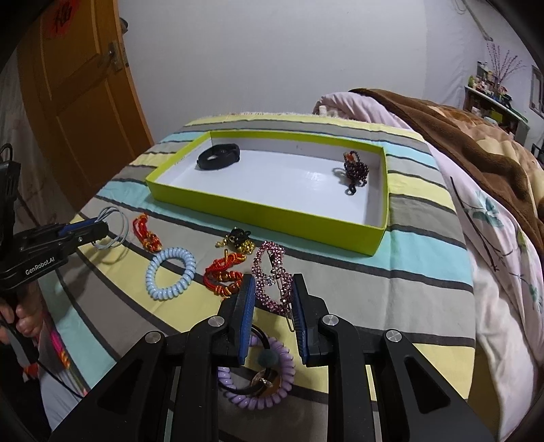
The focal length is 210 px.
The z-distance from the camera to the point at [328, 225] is 15.8 cm.
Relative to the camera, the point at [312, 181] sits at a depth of 23.9 cm.
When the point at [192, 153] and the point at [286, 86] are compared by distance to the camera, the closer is the point at [192, 153].
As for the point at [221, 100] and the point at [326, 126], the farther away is the point at [221, 100].
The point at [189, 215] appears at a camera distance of 22.6 cm.
